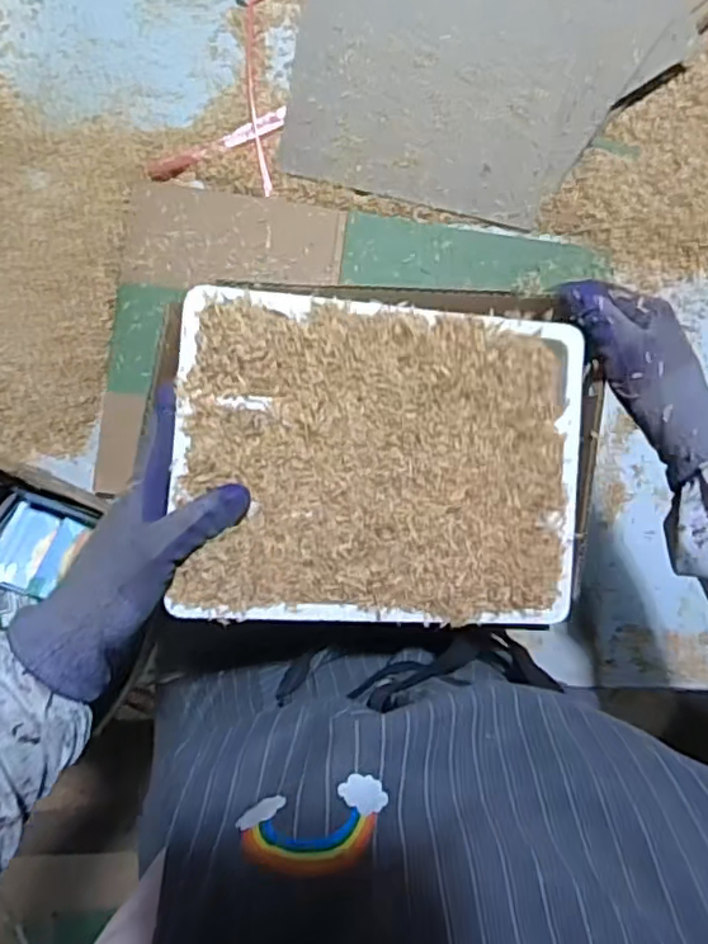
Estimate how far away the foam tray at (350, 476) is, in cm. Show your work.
Opposite edges: (171, 455), (580, 455)
True size ≈ 23.8 cm
Size in the image = 580 - 171 = 409 px
Focal length ≈ 710 px
Depth = focal length * true size / size in the image = 710 * 23.8 / 409 = 41.3 cm
